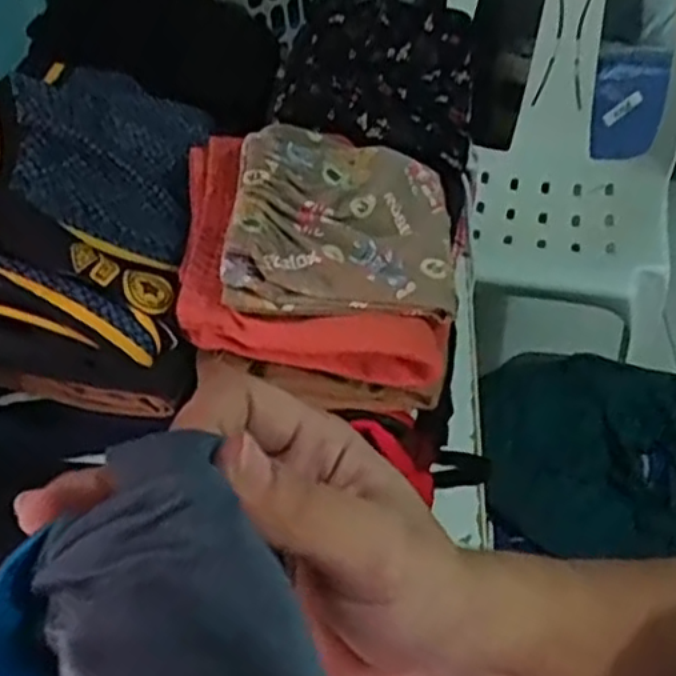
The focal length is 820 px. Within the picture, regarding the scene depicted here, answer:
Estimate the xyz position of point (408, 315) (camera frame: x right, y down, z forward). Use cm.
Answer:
(5.1, -1.6, 59.6)

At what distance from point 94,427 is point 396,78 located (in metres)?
0.42

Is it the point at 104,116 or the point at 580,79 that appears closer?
the point at 104,116

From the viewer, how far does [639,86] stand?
1.45 metres

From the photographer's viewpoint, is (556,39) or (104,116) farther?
(556,39)

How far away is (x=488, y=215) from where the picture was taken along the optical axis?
4.226 feet

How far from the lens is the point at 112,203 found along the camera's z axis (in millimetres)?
647

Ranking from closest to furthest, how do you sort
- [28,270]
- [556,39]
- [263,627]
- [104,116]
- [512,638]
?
[263,627] → [512,638] → [28,270] → [104,116] → [556,39]

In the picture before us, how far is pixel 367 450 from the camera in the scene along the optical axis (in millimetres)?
230

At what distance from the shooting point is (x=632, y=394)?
96.8cm

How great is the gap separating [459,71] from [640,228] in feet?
1.99

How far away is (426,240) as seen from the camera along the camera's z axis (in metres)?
0.65

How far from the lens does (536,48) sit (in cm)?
127.6

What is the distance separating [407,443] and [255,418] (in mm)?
463

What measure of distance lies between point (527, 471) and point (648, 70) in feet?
3.08

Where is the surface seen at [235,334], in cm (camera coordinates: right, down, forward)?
(-7.7, -0.3, 61.1)

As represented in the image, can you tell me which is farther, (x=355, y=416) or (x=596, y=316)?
(x=596, y=316)

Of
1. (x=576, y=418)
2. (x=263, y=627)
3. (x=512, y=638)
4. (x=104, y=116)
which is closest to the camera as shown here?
(x=263, y=627)

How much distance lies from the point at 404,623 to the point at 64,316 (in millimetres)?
461

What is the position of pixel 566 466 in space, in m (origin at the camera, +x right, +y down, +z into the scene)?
(0.251, 0.141, 0.908)

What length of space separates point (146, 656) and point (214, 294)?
46.7 centimetres

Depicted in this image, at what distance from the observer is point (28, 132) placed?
0.63 m

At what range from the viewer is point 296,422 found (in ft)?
0.72
